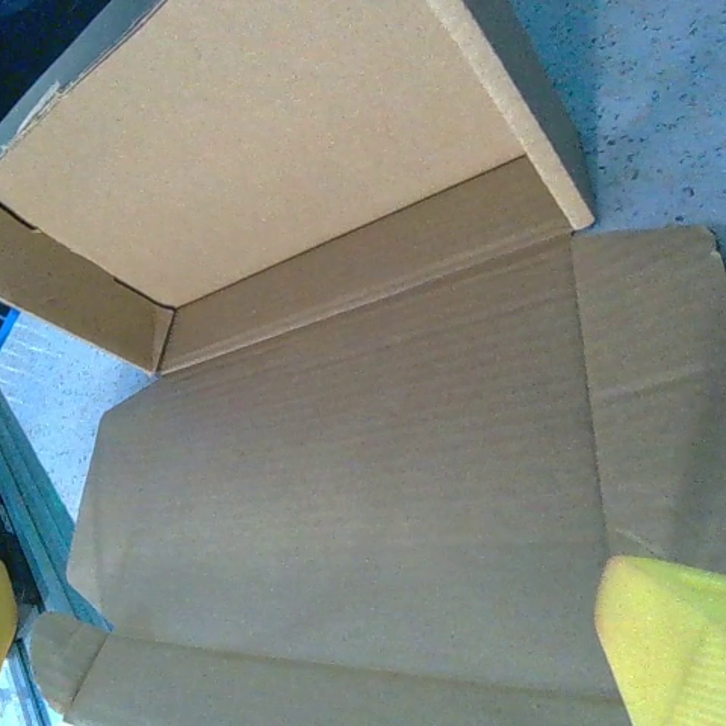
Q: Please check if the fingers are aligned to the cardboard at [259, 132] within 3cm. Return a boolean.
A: false
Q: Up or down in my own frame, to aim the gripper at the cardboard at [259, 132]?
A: up
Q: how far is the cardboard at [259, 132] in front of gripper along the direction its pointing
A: ~216mm
